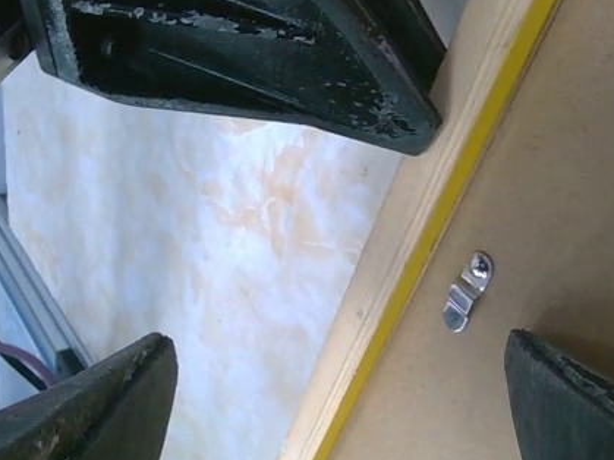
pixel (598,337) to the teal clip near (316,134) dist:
Not in frame
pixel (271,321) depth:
25.2 centimetres
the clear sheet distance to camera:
Not found
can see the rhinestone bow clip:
False
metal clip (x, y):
(463,292)
